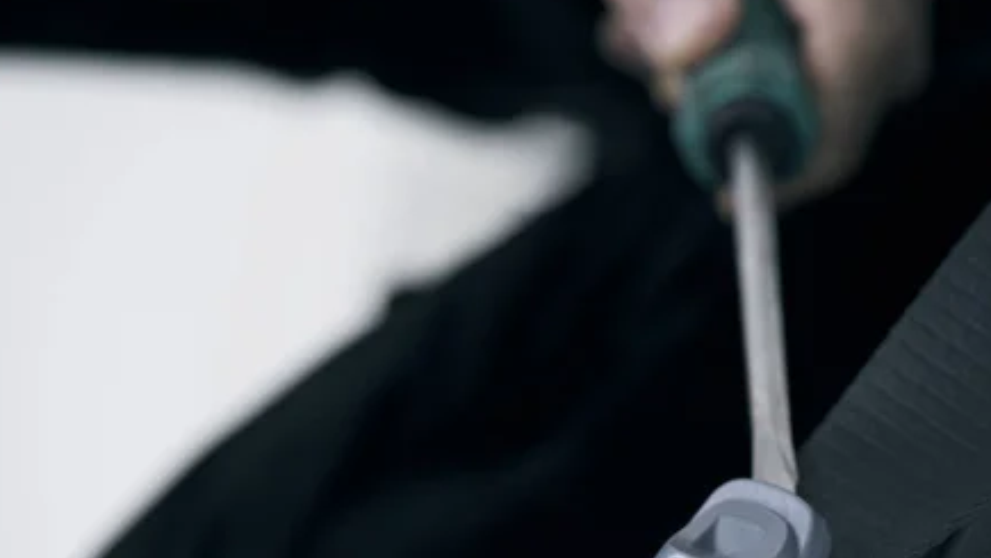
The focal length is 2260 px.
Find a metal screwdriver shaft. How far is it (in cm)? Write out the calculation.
Pixel: (764, 317)
Edge pixels: (746, 140), (777, 486)
Apparent size = √((777 − 746)² + (486 − 140)²) = 347 px
Real size ≈ 6.3 cm
Distance = focal length × real size ÷ apparent size = 2260 × 6.3 ÷ 347 = 41.0 cm
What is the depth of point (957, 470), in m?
0.348
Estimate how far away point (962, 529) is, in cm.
35.1
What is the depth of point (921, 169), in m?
0.481
